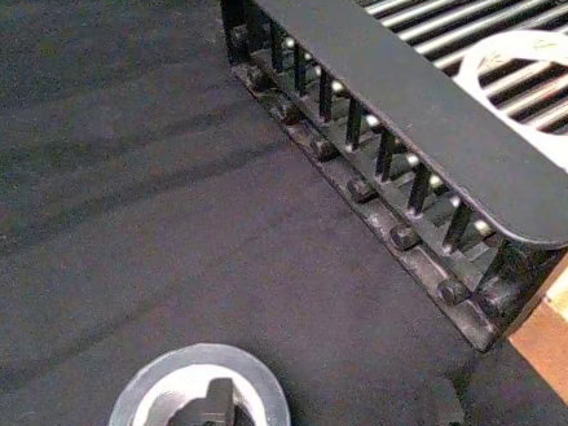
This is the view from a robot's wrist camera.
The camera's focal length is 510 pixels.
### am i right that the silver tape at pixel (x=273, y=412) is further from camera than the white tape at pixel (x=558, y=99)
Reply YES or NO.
NO

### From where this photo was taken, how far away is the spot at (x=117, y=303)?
22.1 cm

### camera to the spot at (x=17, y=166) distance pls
27.5 cm

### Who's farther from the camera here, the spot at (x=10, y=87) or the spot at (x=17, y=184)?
the spot at (x=10, y=87)

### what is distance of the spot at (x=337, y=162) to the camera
26.0 cm

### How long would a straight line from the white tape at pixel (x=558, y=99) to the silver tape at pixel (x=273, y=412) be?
23.4 cm

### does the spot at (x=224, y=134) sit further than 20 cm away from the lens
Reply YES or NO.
YES

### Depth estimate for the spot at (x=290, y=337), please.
20.6 cm

